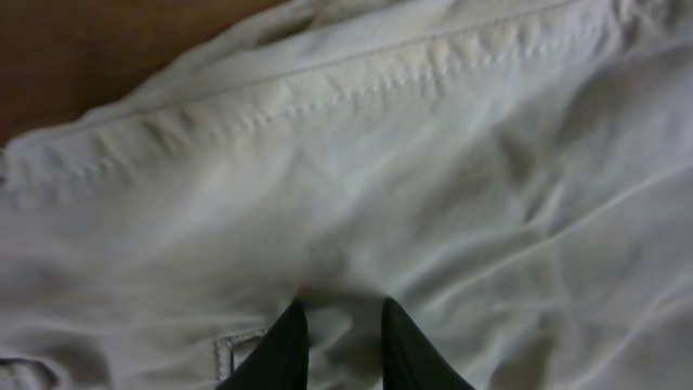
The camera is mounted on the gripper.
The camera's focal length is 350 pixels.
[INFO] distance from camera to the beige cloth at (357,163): 9.7 cm
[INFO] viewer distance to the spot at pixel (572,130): 10.2 cm
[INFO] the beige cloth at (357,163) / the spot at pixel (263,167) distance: 2.6 cm
